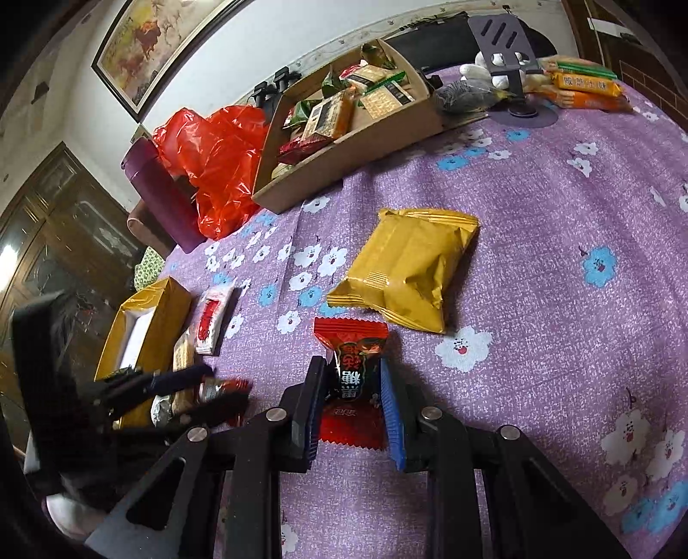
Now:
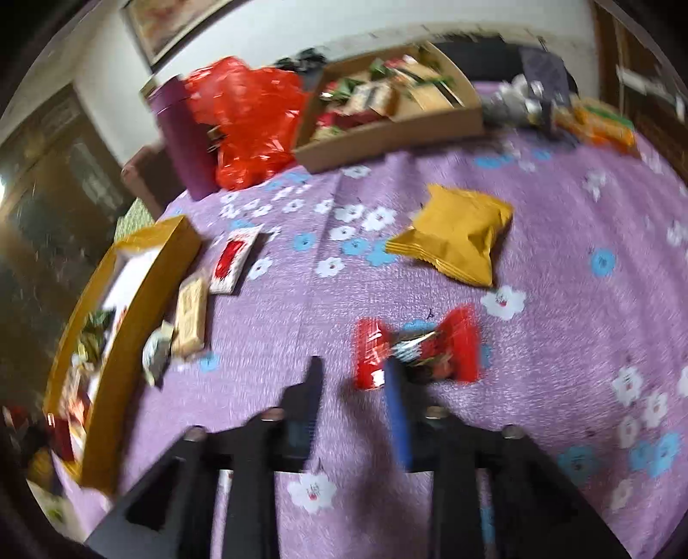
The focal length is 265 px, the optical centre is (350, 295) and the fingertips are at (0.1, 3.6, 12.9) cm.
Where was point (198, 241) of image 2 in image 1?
[188, 298]
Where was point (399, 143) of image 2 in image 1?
[354, 163]
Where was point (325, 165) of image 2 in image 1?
[289, 202]
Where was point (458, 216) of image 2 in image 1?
[398, 253]
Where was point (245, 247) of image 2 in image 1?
[220, 307]
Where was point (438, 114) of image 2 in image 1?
[382, 121]
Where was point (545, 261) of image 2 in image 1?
[520, 283]
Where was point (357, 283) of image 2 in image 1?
[312, 339]
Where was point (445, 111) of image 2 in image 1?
[390, 116]
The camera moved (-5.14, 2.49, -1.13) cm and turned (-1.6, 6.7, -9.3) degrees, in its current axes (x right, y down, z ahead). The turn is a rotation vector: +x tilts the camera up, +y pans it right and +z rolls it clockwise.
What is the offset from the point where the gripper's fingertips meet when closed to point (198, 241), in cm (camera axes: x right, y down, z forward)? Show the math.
Same point in image 1: (188, 298)
Lens distortion: too large to triangulate
Depth by eye ≈ 26.5 cm
Right of the camera ≈ -17.6 cm
Down from the camera ≈ -6.3 cm
Offset = (right, down, depth) - fingertips = (-17.6, -6.3, 26.5) - (0.1, 3.6, 12.9) = (-17.7, -9.9, 13.6) cm
Would closing now pinch that exact spot? no
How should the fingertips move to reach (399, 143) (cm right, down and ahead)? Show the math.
Same point in image 1: (354, 163)
Lens distortion: too large to triangulate
Depth by eye ≈ 22.7 cm
Right of the camera ≈ 4.8 cm
Down from the camera ≈ -15.0 cm
Offset = (right, down, depth) - fingertips = (4.8, -15.0, 22.7) - (0.1, 3.6, 12.9) = (4.7, -18.6, 9.8) cm
Would closing now pinch that exact spot? no
